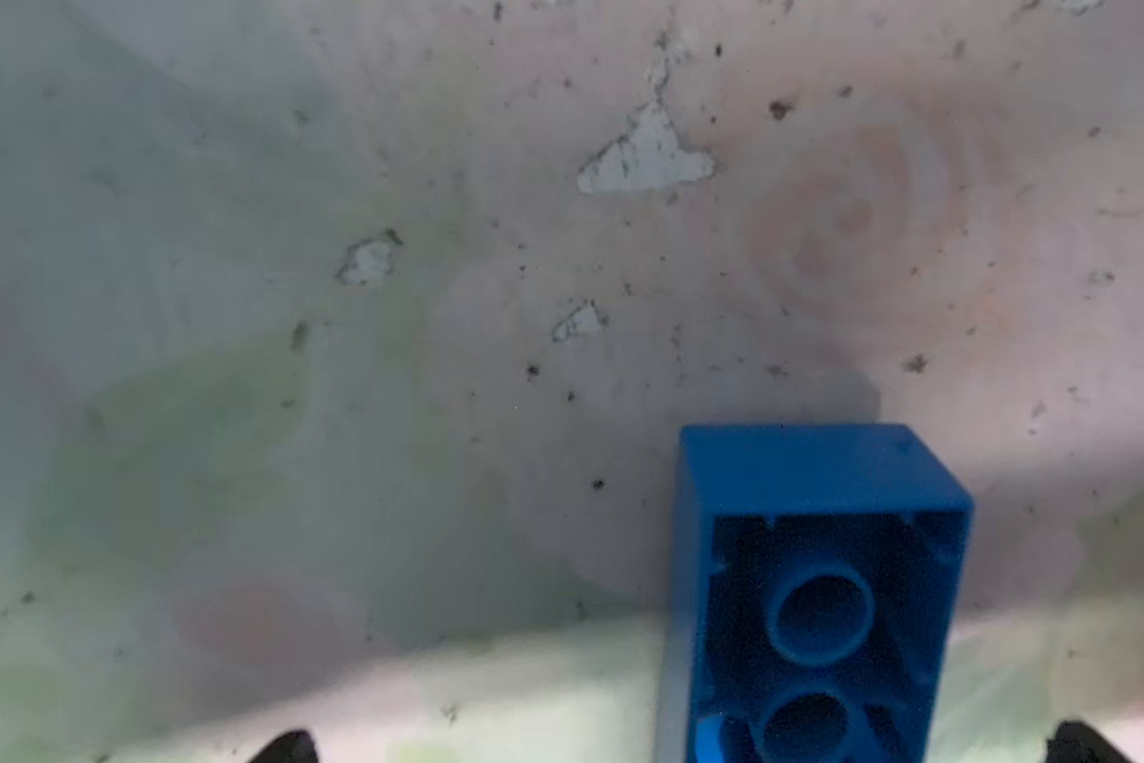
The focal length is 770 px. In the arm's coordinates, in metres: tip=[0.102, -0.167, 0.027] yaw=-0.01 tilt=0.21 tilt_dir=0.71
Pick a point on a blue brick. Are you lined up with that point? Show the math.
Blue brick: at (808, 671)
Spot straight below the gripper: (666, 736)
Gap right in the image ≈ 0.017 m
Gap up in the image ≈ 0.008 m
Image right, in the arm's axes = (cos(yaw), sin(yaw)) = (cos(-0.01), sin(-0.01)) = (1.000, -0.010)
Image up, in the arm's axes = (-sin(yaw), cos(yaw)) = (0.010, 1.000)
Move = gap right · image right + gap up · image up = 0.017 · (1.000, -0.010) + 0.008 · (0.010, 1.000) = (0.017, 0.008) m
New position = tip + move = (0.102, -0.167) + (0.017, 0.008) = (0.119, -0.159) m
Distance to move = √(0.017² + 0.008²) = 0.019 m
Lined up (within 0.02 m)? 0.019 < 0.02, so yes
